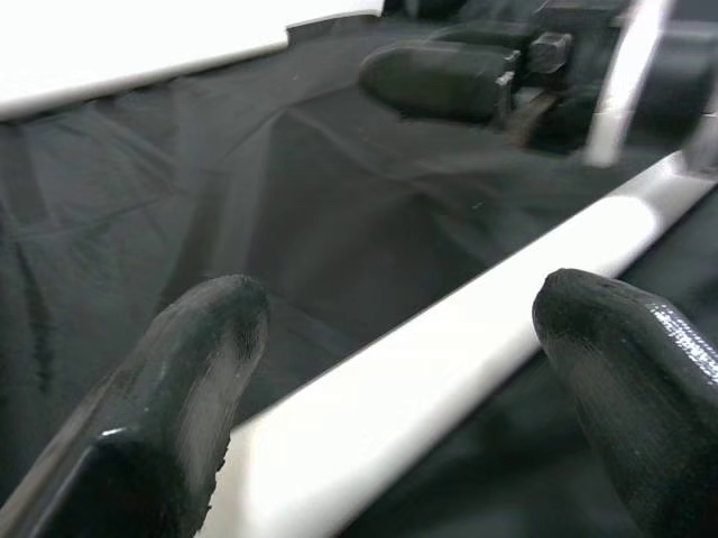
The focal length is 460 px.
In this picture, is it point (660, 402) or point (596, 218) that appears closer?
point (660, 402)

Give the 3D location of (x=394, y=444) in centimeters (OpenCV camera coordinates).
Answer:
(0.8, 4.9, 12.3)

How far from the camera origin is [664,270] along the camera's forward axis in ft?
0.635

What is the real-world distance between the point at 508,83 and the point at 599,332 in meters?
0.119

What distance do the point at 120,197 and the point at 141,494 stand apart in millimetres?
273

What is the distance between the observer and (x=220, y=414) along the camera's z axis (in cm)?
7.4

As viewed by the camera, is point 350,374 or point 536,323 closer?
point 536,323

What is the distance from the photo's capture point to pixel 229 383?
7.9 centimetres

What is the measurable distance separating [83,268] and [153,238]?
0.037 metres

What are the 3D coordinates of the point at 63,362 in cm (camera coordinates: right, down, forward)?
(-12.1, 4.0, 18.2)

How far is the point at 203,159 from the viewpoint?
1.060ft

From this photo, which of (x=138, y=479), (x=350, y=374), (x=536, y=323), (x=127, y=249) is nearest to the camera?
(x=138, y=479)

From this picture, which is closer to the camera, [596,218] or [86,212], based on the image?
[596,218]

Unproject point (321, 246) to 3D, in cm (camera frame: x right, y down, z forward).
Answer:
(-2.1, -0.9, 22.9)

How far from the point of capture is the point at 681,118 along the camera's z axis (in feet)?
0.519

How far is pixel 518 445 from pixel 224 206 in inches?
8.02

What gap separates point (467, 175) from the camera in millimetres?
277

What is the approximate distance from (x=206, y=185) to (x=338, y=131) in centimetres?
10.6

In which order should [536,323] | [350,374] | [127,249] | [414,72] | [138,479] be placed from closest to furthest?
[138,479] < [536,323] < [350,374] < [414,72] < [127,249]

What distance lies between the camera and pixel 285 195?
10.72 inches

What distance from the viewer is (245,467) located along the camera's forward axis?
108 mm

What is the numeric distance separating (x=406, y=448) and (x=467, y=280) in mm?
92

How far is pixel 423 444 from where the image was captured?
0.426ft
